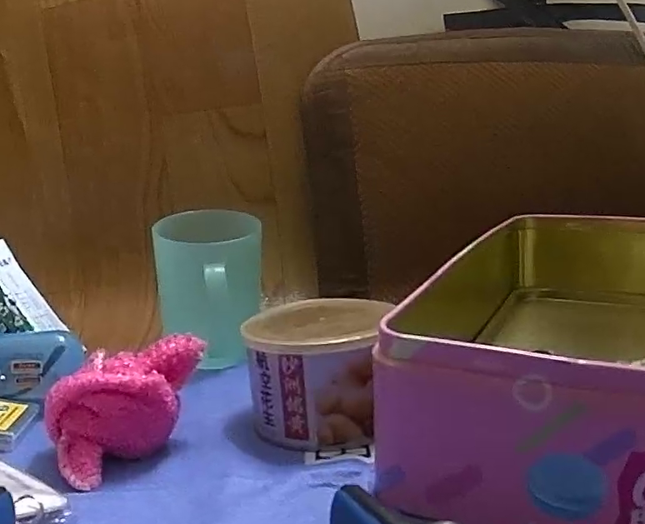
<question>From where this photo was taken, how far away is pixel x=165, y=323?</question>
<answer>17.7 inches</answer>
<question>Judge whether pixel x=491, y=500 lies more than 3.7 inches away from the camera. (Y/N)</question>
<answer>Y</answer>
<question>Tell me the distance between pixel x=134, y=48 and pixel x=491, y=500.</question>
<answer>17.9 inches</answer>
<question>does the camera sit more than 40 inches from pixel x=134, y=48
(Y/N)</question>
<answer>N</answer>
<question>Is it pixel x=498, y=354 or pixel x=341, y=434 that's closer to the camera?</question>
<answer>pixel x=498, y=354</answer>
<question>How far is pixel x=498, y=354 away from pixel x=341, y=434?</question>
<answer>4.6 inches</answer>
